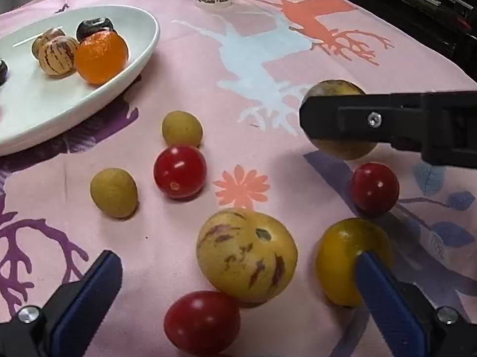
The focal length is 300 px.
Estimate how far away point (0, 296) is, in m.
0.12
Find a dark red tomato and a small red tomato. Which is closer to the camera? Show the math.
Dark red tomato: at (202, 322), depth ~ 10.6 cm
Small red tomato: at (181, 167), depth ~ 15.9 cm
Depths: 10.6 < 15.9
Closer to the camera: dark red tomato
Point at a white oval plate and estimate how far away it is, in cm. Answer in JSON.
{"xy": [39, 105], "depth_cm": 21.7}
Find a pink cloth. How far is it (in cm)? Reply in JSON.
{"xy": [241, 68], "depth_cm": 26.4}
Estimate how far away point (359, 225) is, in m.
0.13
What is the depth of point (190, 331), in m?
0.10
